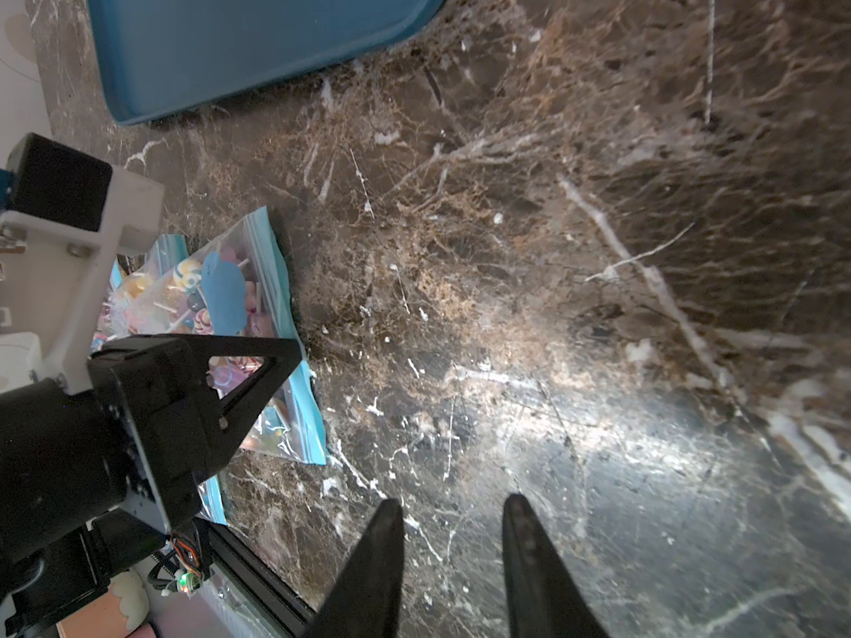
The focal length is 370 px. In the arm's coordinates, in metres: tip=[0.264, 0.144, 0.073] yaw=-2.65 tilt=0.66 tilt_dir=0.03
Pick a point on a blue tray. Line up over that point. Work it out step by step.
Blue tray: at (194, 39)
Going straight down, the gripper lands at: (547, 414)
Gap right in the image: about -0.250 m
Gap up in the image: about 0.183 m
Image right, in the arm's axes = (cos(yaw), sin(yaw)) = (cos(-2.65), sin(-2.65)) = (-0.882, -0.472)
Image up, in the arm's axes = (-sin(yaw), cos(yaw)) = (0.472, -0.882)
Move = gap right * image right + gap up * image up = -0.250 * (-0.882, -0.472) + 0.183 * (0.472, -0.882) = (0.307, -0.043) m
Goal = tip + move = (0.264, 0.144) + (0.307, -0.043) = (0.571, 0.101) m
Length of the move = sqrt(0.307^2 + (-0.043)^2) = 0.310 m
Lined up to begin with (within 0.02 m)? 0.310 >= 0.02, so no
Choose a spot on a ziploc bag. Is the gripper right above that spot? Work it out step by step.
Ziploc bag: at (224, 292)
Going straight down, the gripper lands at: (547, 414)
Gap right in the image: about -0.224 m
Gap up in the image: about 0.027 m
Image right, in the arm's axes = (cos(yaw), sin(yaw)) = (cos(-2.65), sin(-2.65)) = (-0.882, -0.472)
Image up, in the arm's axes = (-sin(yaw), cos(yaw)) = (0.472, -0.882)
Move = gap right * image right + gap up * image up = -0.224 * (-0.882, -0.472) + 0.027 * (0.472, -0.882) = (0.210, 0.082) m
Goal = tip + move = (0.264, 0.144) + (0.210, 0.082) = (0.474, 0.226) m
Length of the move = sqrt(0.210^2 + 0.082^2) = 0.225 m
Lined up (within 0.02 m)? 0.225 >= 0.02, so no
